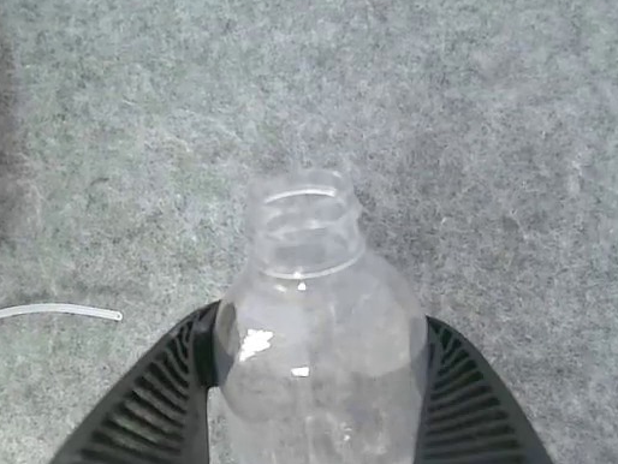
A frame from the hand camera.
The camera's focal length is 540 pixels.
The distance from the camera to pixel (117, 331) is 8.3 inches.
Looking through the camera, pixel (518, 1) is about 9.1 inches away.
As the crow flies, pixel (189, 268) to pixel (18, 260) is 2.7 inches.
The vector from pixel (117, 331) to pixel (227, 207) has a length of 2.5 inches.
